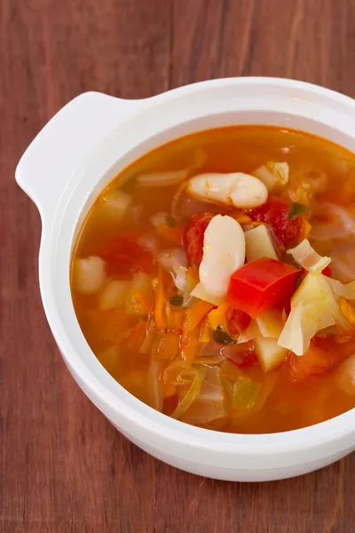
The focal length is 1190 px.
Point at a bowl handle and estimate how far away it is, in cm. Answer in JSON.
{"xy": [68, 146], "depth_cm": 36.4}
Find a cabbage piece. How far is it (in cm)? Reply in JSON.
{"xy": [311, 314], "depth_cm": 33.4}
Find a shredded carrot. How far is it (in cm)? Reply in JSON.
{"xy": [160, 302], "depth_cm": 35.0}
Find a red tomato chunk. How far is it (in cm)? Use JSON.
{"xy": [262, 285], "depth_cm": 33.3}
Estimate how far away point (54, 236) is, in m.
0.355
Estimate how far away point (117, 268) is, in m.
0.361
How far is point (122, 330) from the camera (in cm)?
35.0
